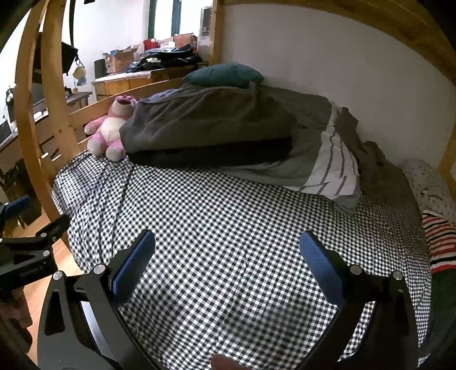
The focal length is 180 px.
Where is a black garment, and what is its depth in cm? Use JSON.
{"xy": [242, 153], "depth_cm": 46.4}
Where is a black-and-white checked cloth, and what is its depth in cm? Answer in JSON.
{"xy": [227, 283], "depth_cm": 30.2}
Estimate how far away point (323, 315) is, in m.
0.248
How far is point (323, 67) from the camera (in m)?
0.751
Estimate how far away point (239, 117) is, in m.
0.446
